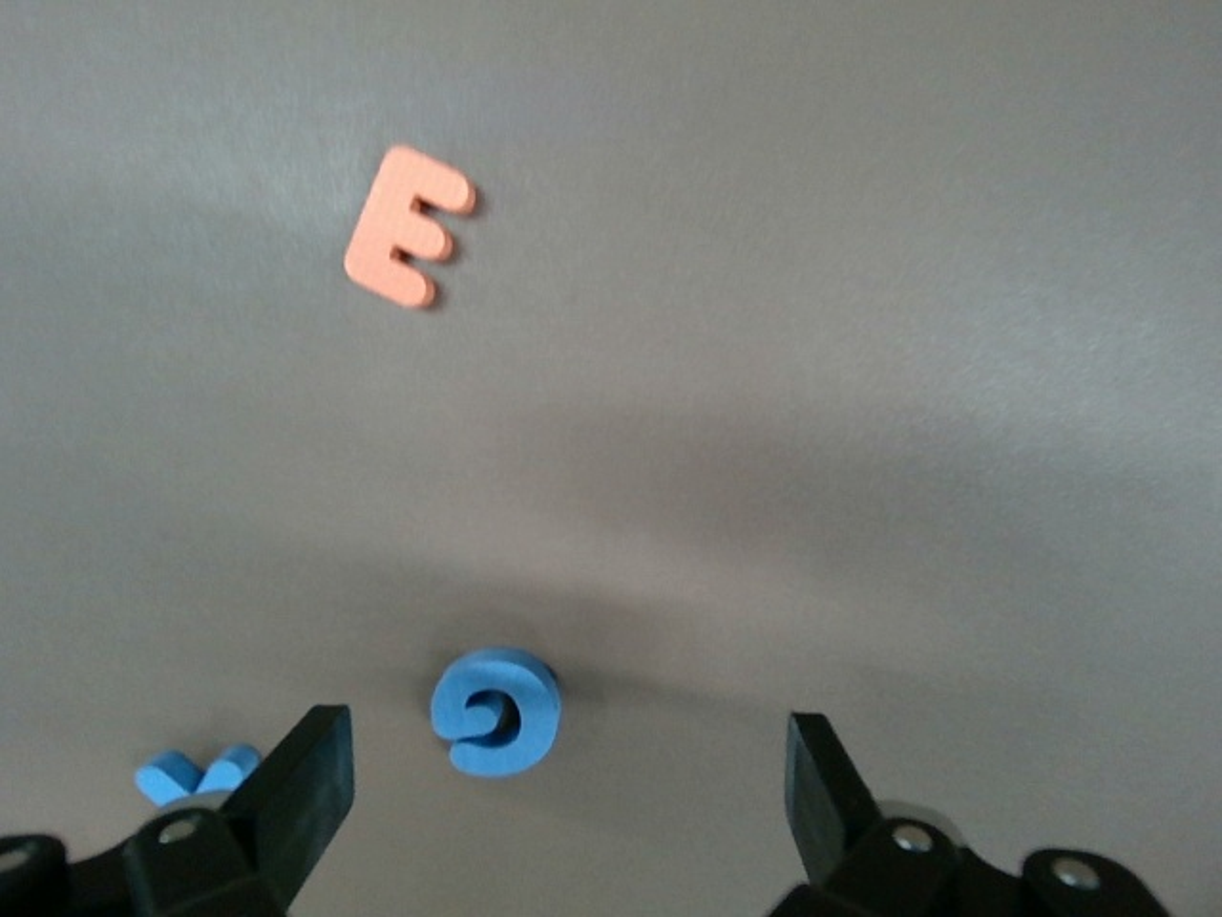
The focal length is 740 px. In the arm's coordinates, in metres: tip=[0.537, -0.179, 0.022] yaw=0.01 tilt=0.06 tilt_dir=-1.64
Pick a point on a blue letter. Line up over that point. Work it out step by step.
Blue letter: pixel (493, 707)
Where the gripper would land: (577, 689)
Gap right in the picture ≈ -0.022 m
Gap up in the picture ≈ -0.002 m
Picture right, in the arm's axes = (cos(yaw), sin(yaw)) = (cos(0.01), sin(0.01)) = (1.000, 0.010)
Picture up, in the arm's axes = (-sin(yaw), cos(yaw)) = (-0.010, 1.000)
Move = gap right × picture right + gap up × picture up = -0.022 × (1.000, 0.010) + (-0.002) × (-0.010, 1.000) = (-0.022, -0.002) m
Goal = tip + move = (0.537, -0.179) + (-0.022, -0.002) = (0.515, -0.181) m
Distance to move = √((-0.022)² + (-0.002)²) = 0.022 m
Already lined up (within 0.02 m)? 0.022 ≥ 0.02, so no
